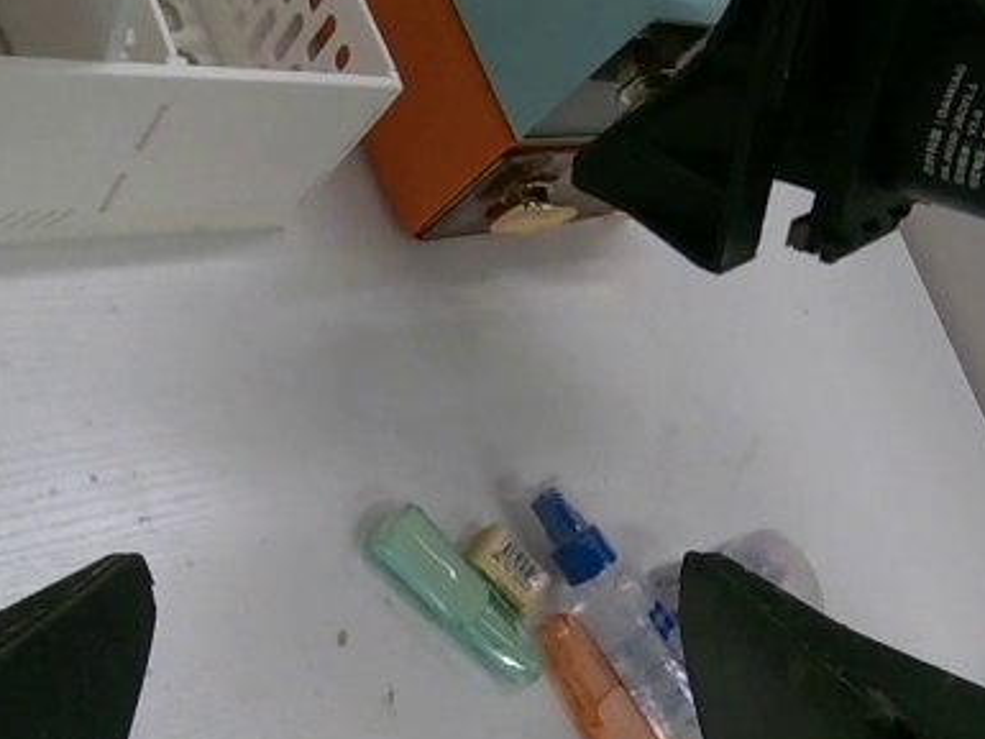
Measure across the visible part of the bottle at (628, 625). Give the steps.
Physical span ~ 3.0 cm
Edge pixels: (601, 647), (660, 601)
Span in the image = sqrt((660 - 601)**2 + (647 - 601)**2) = 75 px
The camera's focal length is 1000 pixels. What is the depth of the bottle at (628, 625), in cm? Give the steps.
Depth = focal length * physical span / span in the image = 1000 * 3.0 / 75 = 40.0 cm
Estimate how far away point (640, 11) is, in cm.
32.3
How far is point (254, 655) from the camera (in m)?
0.326
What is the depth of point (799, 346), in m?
0.595
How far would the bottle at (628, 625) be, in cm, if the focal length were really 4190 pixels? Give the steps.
Depth = focal length * physical span / span in the image = 4190 * 3.0 / 75 = 167.6 cm
